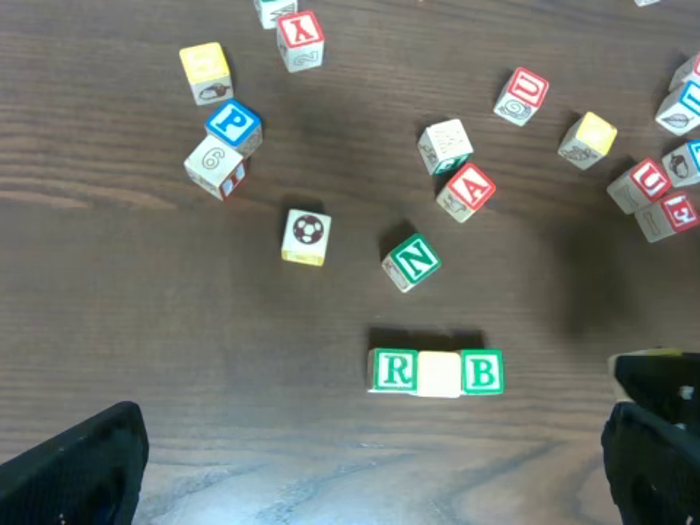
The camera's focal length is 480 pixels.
estimated depth of point x=476, y=273 - 37 cm.
estimated depth of point x=557, y=461 - 34 cm.
estimated depth of point x=436, y=487 - 33 cm.
estimated depth of point x=180, y=242 - 35 cm.
estimated depth of point x=385, y=327 - 35 cm.
